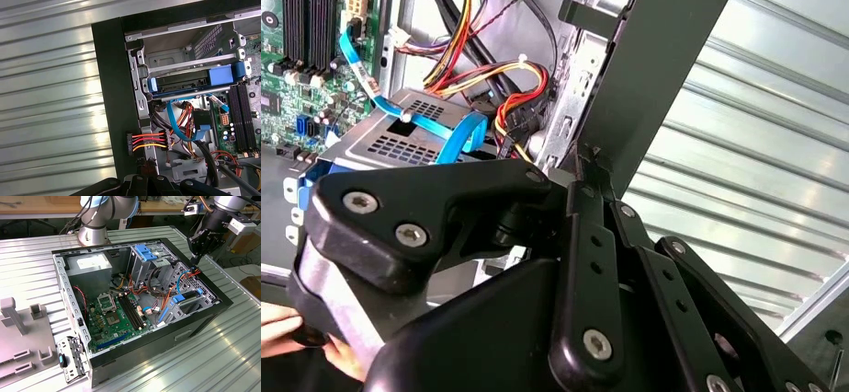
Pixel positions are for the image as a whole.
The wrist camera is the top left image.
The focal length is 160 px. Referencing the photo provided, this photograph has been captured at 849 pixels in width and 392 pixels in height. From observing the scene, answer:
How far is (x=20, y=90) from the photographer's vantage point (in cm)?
37.3

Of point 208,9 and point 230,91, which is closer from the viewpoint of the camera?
point 208,9

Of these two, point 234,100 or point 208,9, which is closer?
point 208,9

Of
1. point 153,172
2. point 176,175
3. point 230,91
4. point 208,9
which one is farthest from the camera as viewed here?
point 230,91

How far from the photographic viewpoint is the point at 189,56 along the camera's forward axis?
13.63 inches

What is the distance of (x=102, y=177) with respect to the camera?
363 millimetres

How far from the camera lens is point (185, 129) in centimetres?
29.2

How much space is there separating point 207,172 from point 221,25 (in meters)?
0.22

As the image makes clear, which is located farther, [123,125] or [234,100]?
[234,100]

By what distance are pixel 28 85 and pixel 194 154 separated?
1.267 ft

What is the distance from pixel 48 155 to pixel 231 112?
0.41 metres

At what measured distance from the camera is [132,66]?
0.19 metres

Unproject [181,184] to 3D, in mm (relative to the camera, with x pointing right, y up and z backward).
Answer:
(34, -57, -107)

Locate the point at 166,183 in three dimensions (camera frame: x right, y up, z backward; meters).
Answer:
(0.024, -0.056, -0.108)

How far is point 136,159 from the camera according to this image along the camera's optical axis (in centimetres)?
18.2

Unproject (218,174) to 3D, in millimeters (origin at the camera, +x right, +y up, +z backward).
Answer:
(156, -131, -282)

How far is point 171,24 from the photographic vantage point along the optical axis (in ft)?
0.60

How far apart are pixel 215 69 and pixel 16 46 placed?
0.42 meters

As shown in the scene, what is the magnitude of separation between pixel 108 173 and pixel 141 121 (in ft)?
0.76

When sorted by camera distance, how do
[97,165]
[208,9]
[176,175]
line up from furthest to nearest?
[97,165] → [176,175] → [208,9]

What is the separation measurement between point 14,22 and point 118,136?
1.283ft

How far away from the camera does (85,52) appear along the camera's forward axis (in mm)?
366

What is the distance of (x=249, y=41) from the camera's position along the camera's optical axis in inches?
12.79
